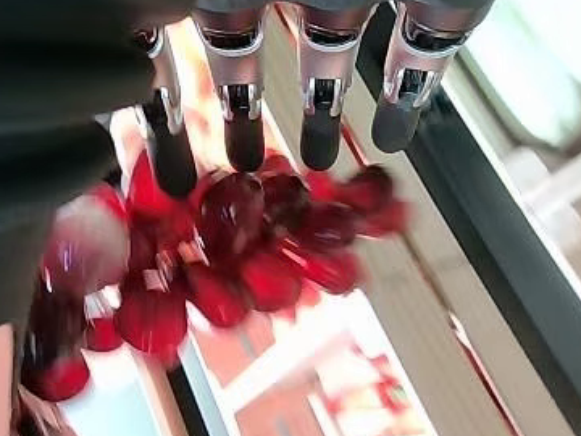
The distance from the camera to the point at (104, 138) comes out to 0.066 m.
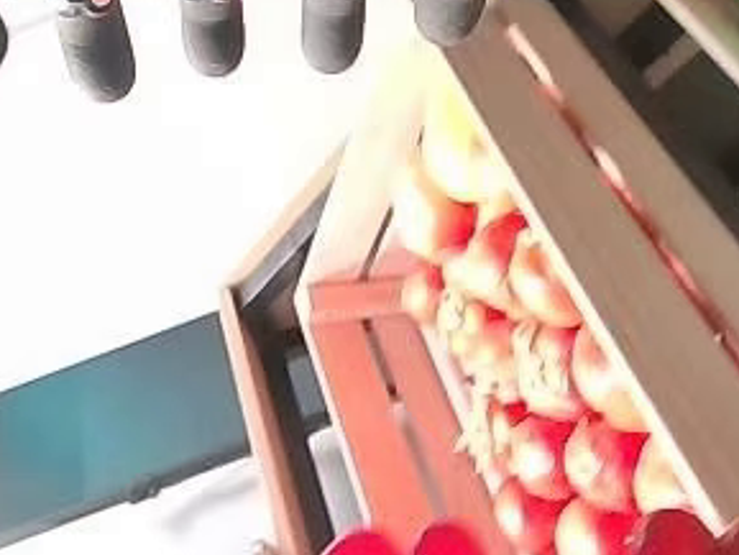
The distance from the camera to the point at (441, 152) comes out to 0.622 m.
